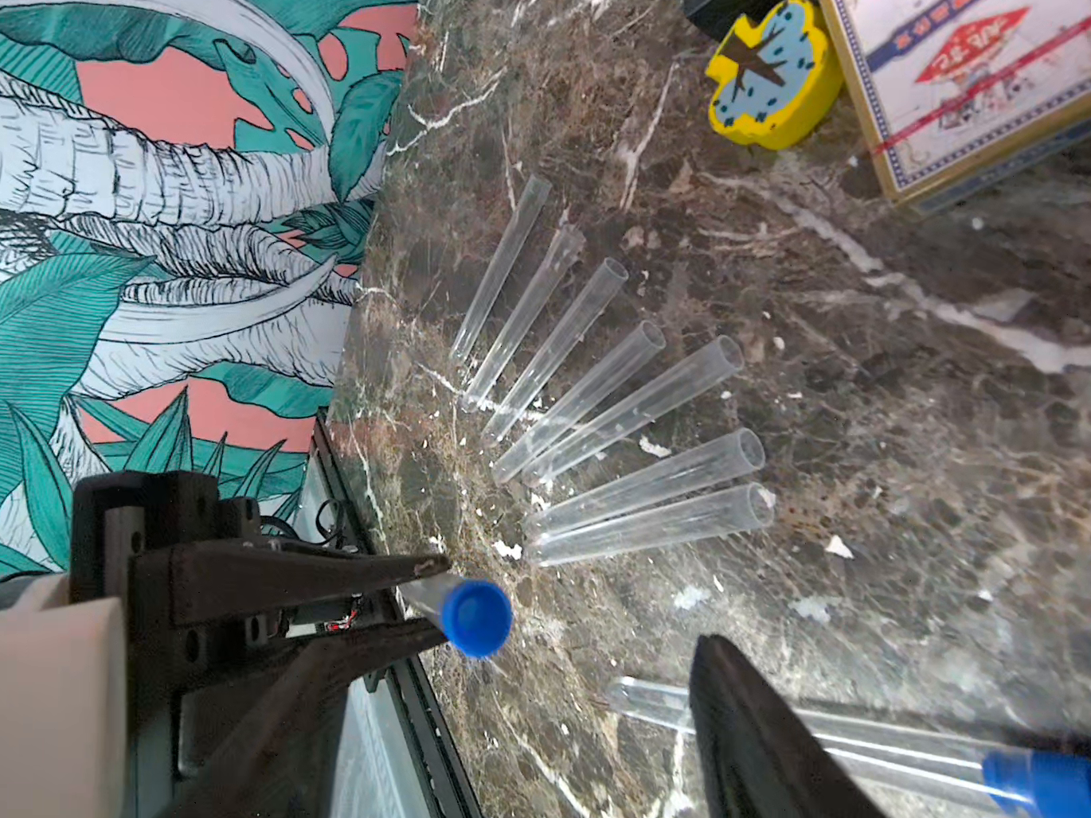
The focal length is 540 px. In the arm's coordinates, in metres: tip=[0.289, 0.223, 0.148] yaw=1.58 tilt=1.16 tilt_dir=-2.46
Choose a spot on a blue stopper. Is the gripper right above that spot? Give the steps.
Blue stopper: at (1055, 787)
Going straight down, the gripper lands at: (873, 622)
Offset right in the picture ≈ 0.039 m
Offset up in the picture ≈ -0.028 m
Picture right, in the arm's axes = (cos(yaw), sin(yaw)) = (cos(1.58), sin(1.58)) = (-0.009, 1.000)
Picture up, in the arm's axes = (-sin(yaw), cos(yaw)) = (-1.000, -0.009)
Move = offset right × picture right + offset up × picture up = 0.039 × (-0.009, 1.000) + (-0.028) × (-1.000, -0.009) = (0.028, 0.039) m
Goal = tip + move = (0.289, 0.223) + (0.028, 0.039) = (0.317, 0.262) m
Length of the move = √(0.028² + 0.039²) = 0.048 m
Lined up (within 0.02 m)? 0.048 ≥ 0.02, so no
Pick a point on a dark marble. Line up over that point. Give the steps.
Dark marble: at (1050, 508)
Going straight down, the gripper lands at: (873, 622)
Offset right in the picture ≈ 0.049 m
Offset up in the picture ≈ 0.030 m
Picture right, in the arm's axes = (cos(yaw), sin(yaw)) = (cos(1.58), sin(1.58)) = (-0.009, 1.000)
Picture up, in the arm's axes = (-sin(yaw), cos(yaw)) = (-1.000, -0.009)
Move = offset right × picture right + offset up × picture up = 0.049 × (-0.009, 1.000) + 0.030 × (-1.000, -0.009) = (-0.030, 0.049) m
Goal = tip + move = (0.289, 0.223) + (-0.030, 0.049) = (0.259, 0.272) m
Length of the move = √((-0.030)² + 0.049²) = 0.057 m
Lined up already (within 0.02 m)? 0.057 ≥ 0.02, so no
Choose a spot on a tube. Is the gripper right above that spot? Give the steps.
Tube: at (609, 276)
Going straight down, the gripper lands at: (873, 622)
Offset right in the picture ≈ -0.092 m
Offset up in the picture ≈ 0.148 m
Picture right, in the arm's axes = (cos(yaw), sin(yaw)) = (cos(1.58), sin(1.58)) = (-0.009, 1.000)
Picture up, in the arm's axes = (-sin(yaw), cos(yaw)) = (-1.000, -0.009)
Move = offset right × picture right + offset up × picture up = -0.092 × (-0.009, 1.000) + 0.148 × (-1.000, -0.009) = (-0.147, -0.093) m
Goal = tip + move = (0.289, 0.223) + (-0.147, -0.093) = (0.142, 0.130) m
Length of the move = √((-0.147)² + (-0.093)²) = 0.174 m
Lined up (within 0.02 m)? 0.174 ≥ 0.02, so no
